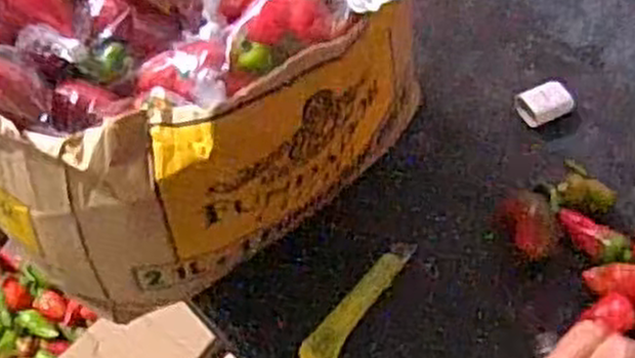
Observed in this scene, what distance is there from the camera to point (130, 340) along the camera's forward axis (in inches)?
47.36

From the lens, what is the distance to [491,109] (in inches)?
32.43

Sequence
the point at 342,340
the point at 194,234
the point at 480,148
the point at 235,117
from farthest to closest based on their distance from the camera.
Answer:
the point at 480,148, the point at 342,340, the point at 194,234, the point at 235,117

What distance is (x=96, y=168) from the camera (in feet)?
1.78

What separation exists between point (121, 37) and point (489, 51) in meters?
0.43

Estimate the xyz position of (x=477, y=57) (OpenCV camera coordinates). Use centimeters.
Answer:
(17.2, -13.0, 86.9)

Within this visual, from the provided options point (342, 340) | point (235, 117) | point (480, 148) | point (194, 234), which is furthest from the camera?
point (480, 148)

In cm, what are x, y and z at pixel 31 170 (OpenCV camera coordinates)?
(-20.3, -0.6, 57.1)

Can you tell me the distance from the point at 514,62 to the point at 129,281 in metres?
0.46

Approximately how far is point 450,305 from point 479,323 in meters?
0.03

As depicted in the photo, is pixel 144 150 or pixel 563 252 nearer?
pixel 144 150

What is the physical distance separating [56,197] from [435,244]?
343 mm

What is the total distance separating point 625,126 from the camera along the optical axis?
822 millimetres

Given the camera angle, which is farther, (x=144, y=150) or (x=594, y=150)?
(x=594, y=150)

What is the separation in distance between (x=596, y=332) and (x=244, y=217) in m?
0.33

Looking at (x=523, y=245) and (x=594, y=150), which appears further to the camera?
(x=594, y=150)

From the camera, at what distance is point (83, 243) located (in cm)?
62.6

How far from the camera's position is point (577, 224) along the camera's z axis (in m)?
0.73

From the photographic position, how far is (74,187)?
0.57 m

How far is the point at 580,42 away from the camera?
0.88m

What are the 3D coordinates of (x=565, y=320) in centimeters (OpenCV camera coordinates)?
(21.0, 11.9, 69.2)

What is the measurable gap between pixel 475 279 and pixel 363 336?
11.3 cm

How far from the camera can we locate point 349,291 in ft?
2.43
